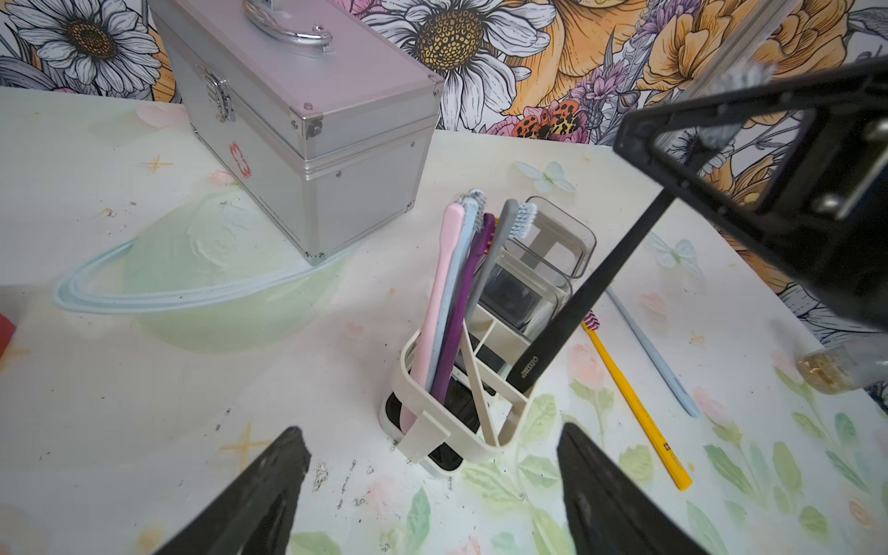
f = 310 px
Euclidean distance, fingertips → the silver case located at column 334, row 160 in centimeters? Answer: 22.5
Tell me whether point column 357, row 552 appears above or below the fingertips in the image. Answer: below
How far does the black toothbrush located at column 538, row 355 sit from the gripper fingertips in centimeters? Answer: 10.4
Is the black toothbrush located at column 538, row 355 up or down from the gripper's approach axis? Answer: down
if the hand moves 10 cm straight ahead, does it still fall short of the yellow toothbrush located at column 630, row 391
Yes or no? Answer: yes
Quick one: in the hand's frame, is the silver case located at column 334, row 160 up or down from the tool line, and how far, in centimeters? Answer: up: 4.6
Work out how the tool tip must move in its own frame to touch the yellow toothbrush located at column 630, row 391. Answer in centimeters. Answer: right: 21.4 / down: 17.7 / forward: 18.3
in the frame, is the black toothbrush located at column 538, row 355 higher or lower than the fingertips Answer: higher
